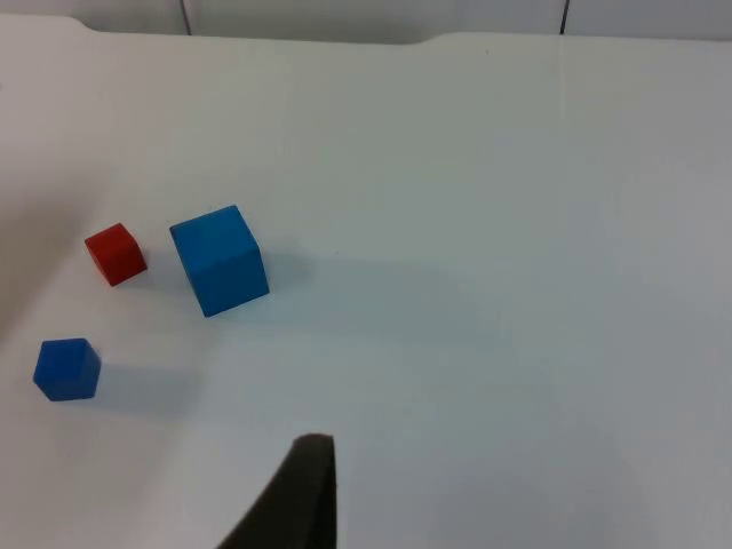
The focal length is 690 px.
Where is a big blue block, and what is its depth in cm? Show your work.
Pixel: (221, 260)
Opposite edges: (204, 216), (239, 304)
Span in the image = √((239 - 204)² + (304 - 216)²) = 95 px
Physical span ≈ 6.6 cm
Depth = focal length · physical span / span in the image = 690 · 6.6 / 95 = 47.9 cm
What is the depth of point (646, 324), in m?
0.48
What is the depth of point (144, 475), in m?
0.42
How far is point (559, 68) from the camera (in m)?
0.68
